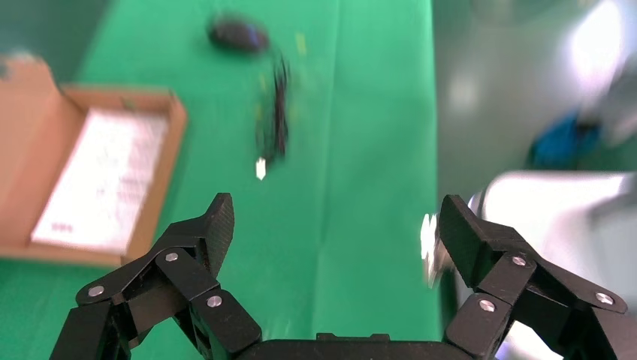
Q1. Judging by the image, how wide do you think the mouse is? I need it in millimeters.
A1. 51 millimetres

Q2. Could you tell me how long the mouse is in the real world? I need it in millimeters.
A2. 96 millimetres

